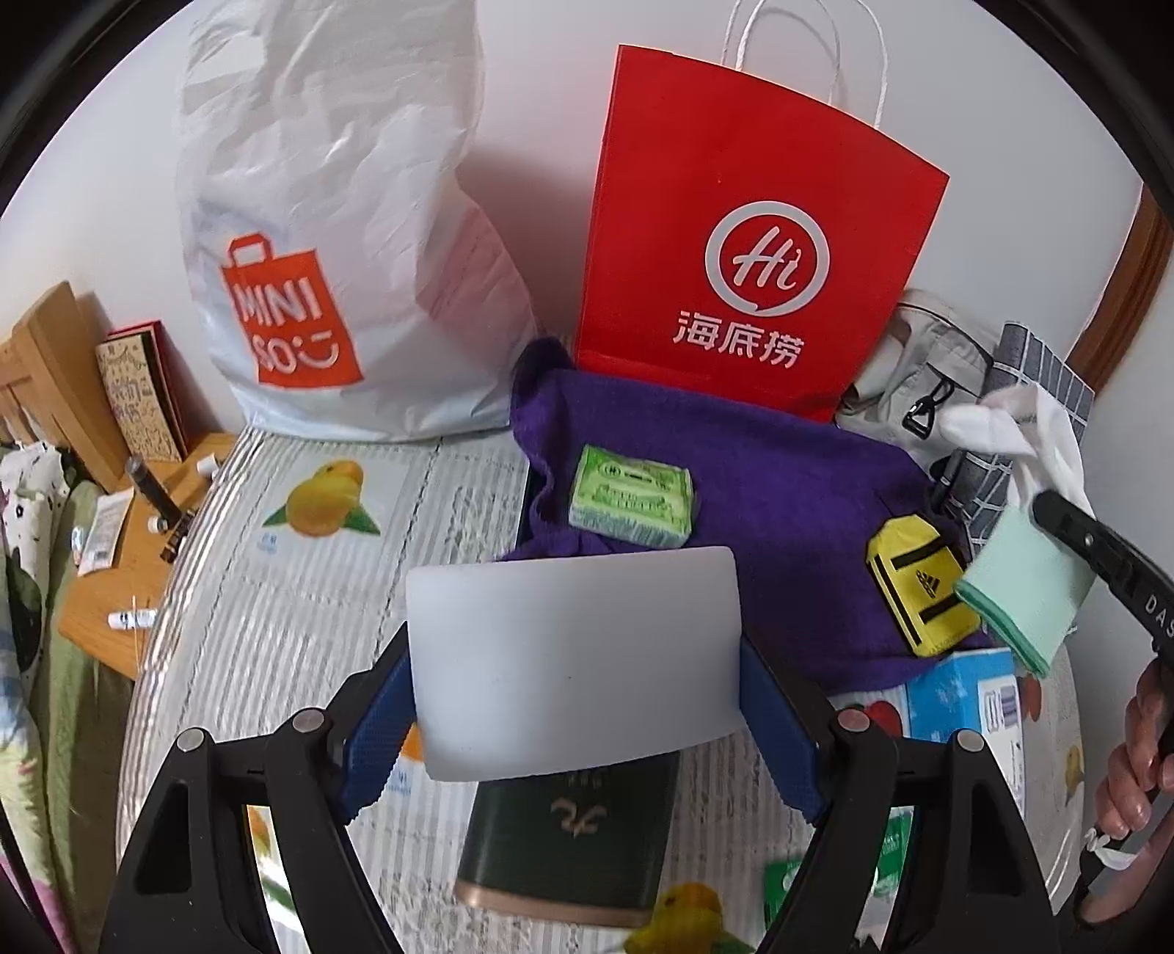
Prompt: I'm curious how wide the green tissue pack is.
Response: ~7.4 cm

